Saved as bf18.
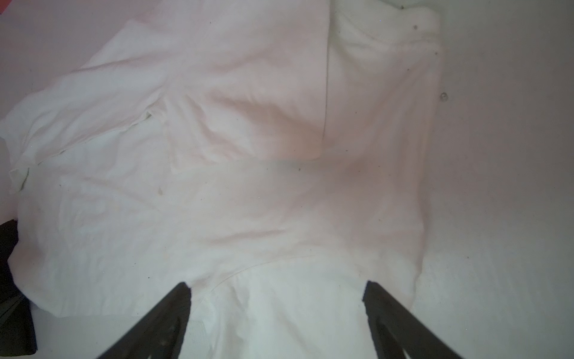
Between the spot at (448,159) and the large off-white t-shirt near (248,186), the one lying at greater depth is the large off-white t-shirt near (248,186).
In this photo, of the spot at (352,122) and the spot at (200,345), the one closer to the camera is the spot at (352,122).
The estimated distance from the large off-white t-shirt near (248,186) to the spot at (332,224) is 86mm.
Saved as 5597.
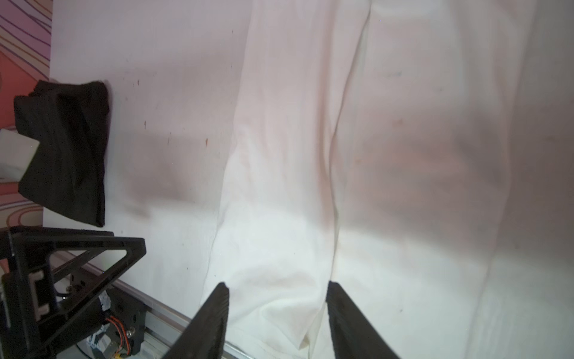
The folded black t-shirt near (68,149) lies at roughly 318mm from the camera.
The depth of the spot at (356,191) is 181mm.
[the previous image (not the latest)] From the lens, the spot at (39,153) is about 351mm away.
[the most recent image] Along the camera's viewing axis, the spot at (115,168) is 336mm out.
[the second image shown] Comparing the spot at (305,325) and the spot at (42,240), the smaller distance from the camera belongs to the spot at (42,240).
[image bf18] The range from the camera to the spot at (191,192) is 226mm.
